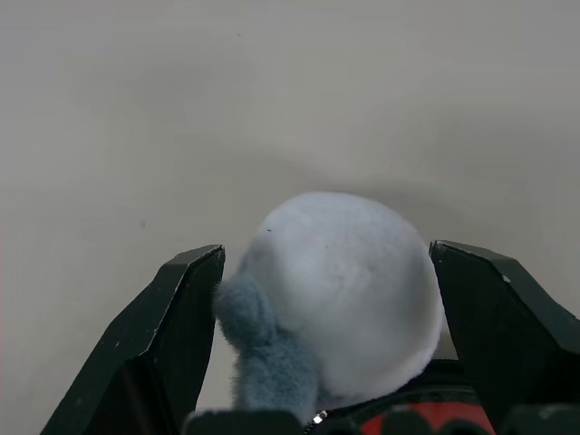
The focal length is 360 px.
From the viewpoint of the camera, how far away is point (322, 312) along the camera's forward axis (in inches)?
3.63

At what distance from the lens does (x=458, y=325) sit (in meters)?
0.084

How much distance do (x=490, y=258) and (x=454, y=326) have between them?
2.0 cm

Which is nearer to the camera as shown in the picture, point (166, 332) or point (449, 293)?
point (166, 332)

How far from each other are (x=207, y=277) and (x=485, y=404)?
6.6 cm

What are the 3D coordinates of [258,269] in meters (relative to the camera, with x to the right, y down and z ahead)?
(-0.007, 0.014, 0.092)

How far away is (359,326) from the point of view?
9.4 centimetres

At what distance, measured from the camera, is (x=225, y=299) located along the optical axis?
0.081m

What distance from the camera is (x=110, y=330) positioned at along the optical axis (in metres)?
0.062

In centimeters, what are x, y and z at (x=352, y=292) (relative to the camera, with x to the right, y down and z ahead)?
(1.7, 2.0, 9.5)

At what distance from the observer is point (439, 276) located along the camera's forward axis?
0.093m

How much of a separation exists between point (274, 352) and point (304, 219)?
0.036 meters

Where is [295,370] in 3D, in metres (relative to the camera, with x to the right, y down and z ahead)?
(0.002, 0.035, 0.081)

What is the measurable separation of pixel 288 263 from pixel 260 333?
0.019 metres

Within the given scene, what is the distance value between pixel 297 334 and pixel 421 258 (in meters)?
0.041

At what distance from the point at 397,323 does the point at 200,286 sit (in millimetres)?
55

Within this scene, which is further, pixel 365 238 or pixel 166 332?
pixel 365 238

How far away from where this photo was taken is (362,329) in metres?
0.094

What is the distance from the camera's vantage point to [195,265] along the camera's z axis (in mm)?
78

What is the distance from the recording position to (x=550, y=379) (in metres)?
0.059

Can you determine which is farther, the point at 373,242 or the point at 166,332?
the point at 373,242
